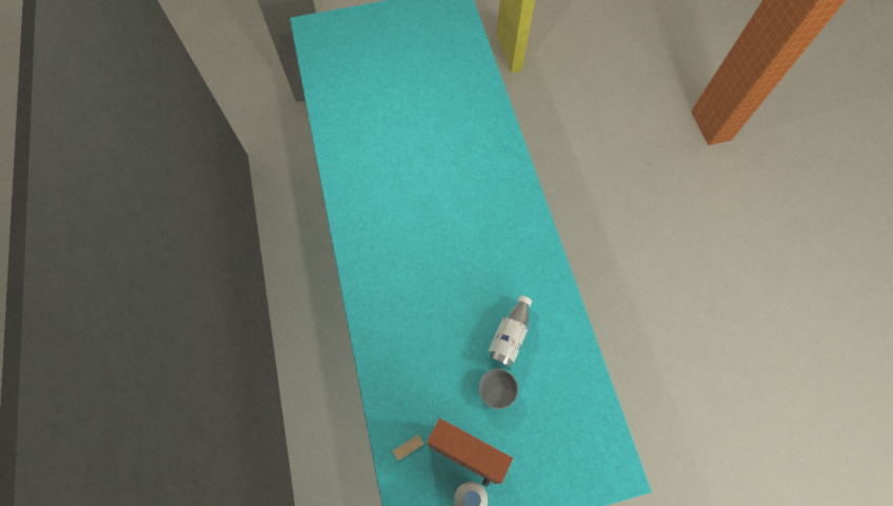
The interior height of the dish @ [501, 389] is 3cm.
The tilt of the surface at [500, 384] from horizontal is 0°.
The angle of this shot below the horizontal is 67°.
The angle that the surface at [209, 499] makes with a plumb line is 0°.
